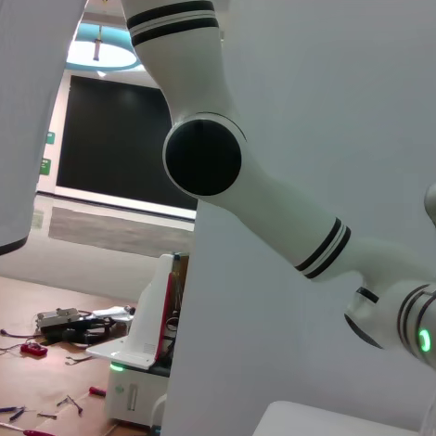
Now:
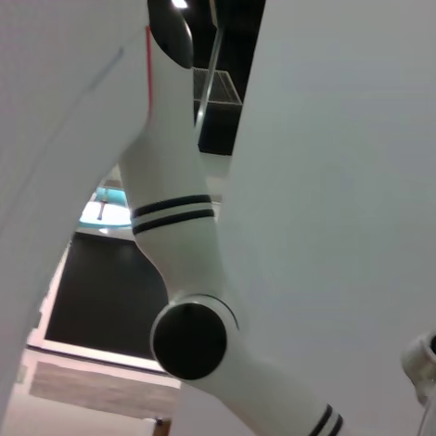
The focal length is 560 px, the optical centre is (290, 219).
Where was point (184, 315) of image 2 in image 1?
[195, 131]
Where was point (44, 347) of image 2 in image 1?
[57, 193]
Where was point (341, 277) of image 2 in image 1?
[352, 104]
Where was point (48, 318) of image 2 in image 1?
[57, 165]
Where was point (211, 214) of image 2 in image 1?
[215, 25]
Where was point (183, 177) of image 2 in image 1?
out of view
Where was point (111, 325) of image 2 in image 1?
[121, 171]
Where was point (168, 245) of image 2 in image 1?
[171, 58]
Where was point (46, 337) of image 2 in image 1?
[58, 183]
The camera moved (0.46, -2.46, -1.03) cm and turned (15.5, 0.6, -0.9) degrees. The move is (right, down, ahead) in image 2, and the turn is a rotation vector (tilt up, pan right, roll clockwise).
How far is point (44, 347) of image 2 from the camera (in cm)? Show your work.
Same point in image 1: (57, 193)
Lens distortion: small
Corrected for the turn = (57, 193) rotated by (-15.5, -0.6, 0.9) degrees = (44, 343)
Parallax in y = 343 − 347 = -4 px, too small to triangulate
Estimated depth ≈ 514.6 cm
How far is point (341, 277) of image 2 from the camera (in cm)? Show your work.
Same point in image 1: (352, 104)
Lens distortion: small
Corrected for the turn = (352, 104) rotated by (-15.5, -0.6, 0.9) degrees = (346, 258)
Parallax in y = 258 − 277 = -19 px
Pixels from centre = 258 − 219 = 39 px
Depth = (focal length × move down − pixels from centre × move ahead) / parallax = (560 × (-2.46) − 39 × (-1.03)) / (-19) = (-1377.6 − (-40.17)) / (-19) = -1337.43 / (-19) = 70.4 cm
